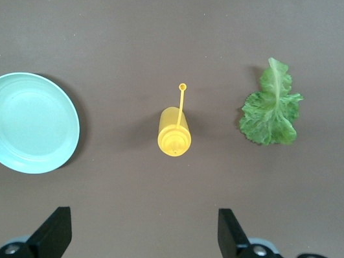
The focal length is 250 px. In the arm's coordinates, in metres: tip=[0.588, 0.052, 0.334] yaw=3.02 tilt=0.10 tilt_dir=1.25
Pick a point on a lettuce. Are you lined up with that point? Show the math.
Lettuce: at (271, 114)
Going straight down, the gripper lands at: (158, 123)
Gap right in the picture ≈ 0.210 m
Gap up in the picture ≈ 0.006 m
Picture right, in the arm's axes = (cos(yaw), sin(yaw)) = (cos(3.02), sin(3.02)) = (-0.993, 0.121)
Picture up, in the arm's axes = (-sin(yaw), cos(yaw)) = (-0.121, -0.993)
Move = gap right · picture right + gap up · picture up = 0.210 · (-0.993, 0.121) + 0.006 · (-0.121, -0.993) = (-0.209, 0.019) m
Target = tip + move = (0.588, 0.052) + (-0.209, 0.019) = (0.379, 0.071) m
Distance to move = √((-0.209)² + 0.019²) = 0.210 m
Lined up (within 0.02 m)? 0.210 ≥ 0.02, so no
